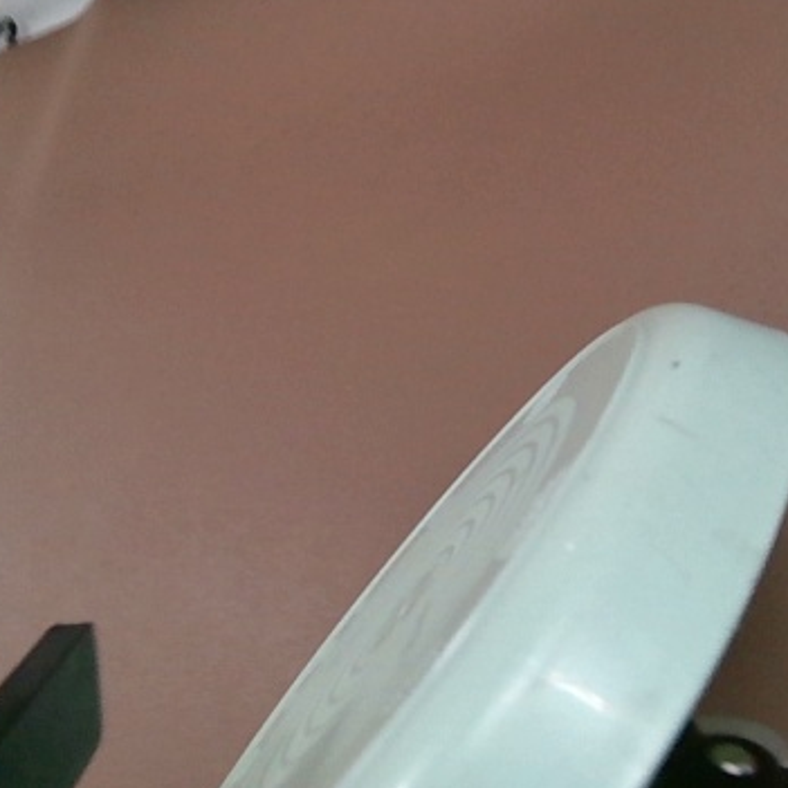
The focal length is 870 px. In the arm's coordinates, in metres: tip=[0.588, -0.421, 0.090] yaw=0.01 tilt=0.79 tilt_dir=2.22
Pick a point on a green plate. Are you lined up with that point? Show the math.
Green plate: pixel (578, 546)
Going straight down, the gripper lands at: (394, 647)
Gap right in the image ≈ 0.062 m
Gap up in the image ≈ -0.001 m
Image right, in the arm's axes = (cos(yaw), sin(yaw)) = (cos(0.01), sin(0.01)) = (1.000, 0.010)
Image up, in the arm's axes = (-sin(yaw), cos(yaw)) = (-0.010, 1.000)
Move = gap right × image right + gap up × image up = 0.062 × (1.000, 0.010) + (-0.001) × (-0.010, 1.000) = (0.062, 0.000) m
New position = tip + move = (0.588, -0.421) + (0.062, 0.000) = (0.650, -0.421) m
Length of the move = √(0.062² + 0.000²) = 0.062 m
Lined up (within 0.02 m)? 0.062 ≥ 0.02, so no
